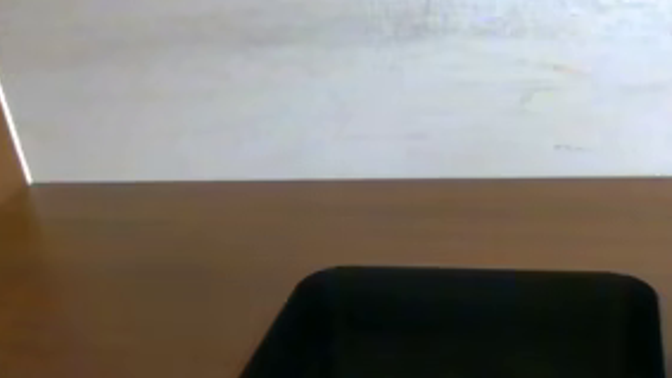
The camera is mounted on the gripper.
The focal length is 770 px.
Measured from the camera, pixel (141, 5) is 0.654 m away.
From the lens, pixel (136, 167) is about 0.719 m away.
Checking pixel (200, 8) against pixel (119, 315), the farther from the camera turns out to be pixel (200, 8).
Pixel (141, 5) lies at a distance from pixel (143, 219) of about 0.174 m.
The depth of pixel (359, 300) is 0.428 m.
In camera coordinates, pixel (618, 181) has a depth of 0.583 m.
